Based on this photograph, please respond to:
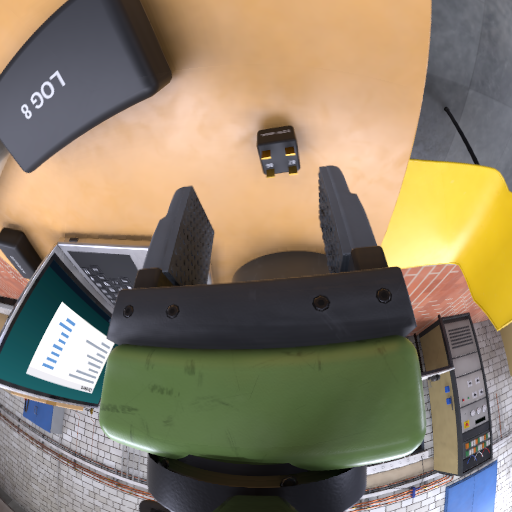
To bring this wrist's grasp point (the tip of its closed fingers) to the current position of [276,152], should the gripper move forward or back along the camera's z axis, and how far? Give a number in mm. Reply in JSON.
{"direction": "forward", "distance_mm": 29}

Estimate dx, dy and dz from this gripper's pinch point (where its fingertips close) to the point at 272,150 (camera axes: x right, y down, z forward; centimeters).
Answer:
(0.9, -4.3, 2.8)

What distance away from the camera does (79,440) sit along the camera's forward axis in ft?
8.001

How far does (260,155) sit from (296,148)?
0.084 ft

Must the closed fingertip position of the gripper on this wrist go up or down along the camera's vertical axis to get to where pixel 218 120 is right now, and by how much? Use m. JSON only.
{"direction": "up", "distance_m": 0.072}

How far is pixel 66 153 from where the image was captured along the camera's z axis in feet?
0.561

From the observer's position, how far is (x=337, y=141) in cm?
17.2

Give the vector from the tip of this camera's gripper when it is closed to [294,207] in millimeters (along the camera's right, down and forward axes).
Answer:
(35, -18, 105)

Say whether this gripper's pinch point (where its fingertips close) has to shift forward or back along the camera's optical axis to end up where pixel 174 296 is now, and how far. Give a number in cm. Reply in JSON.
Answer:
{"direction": "back", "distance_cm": 5.6}

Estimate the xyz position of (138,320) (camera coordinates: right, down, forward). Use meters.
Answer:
(-0.037, 0.021, 0.070)

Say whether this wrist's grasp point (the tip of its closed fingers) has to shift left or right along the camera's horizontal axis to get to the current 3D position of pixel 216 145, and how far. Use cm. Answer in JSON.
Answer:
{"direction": "left", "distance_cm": 3.4}

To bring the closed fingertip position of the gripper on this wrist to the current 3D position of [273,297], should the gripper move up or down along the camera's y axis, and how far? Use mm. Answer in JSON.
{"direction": "down", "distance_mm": 40}

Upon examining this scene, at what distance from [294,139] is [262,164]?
3.0 cm

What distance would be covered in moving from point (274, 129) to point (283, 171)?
33 millimetres

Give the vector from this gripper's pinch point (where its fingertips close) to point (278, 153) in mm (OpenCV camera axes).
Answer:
(13, -42, 30)

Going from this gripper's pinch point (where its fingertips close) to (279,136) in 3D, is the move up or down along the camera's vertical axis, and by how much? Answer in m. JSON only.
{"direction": "up", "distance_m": 0.053}

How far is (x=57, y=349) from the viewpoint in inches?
11.00

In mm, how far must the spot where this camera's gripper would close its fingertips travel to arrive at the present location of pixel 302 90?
92

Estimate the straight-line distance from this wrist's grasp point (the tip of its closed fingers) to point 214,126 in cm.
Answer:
8.6

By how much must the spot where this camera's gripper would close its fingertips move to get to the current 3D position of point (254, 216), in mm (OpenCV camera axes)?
(-4, -11, 117)
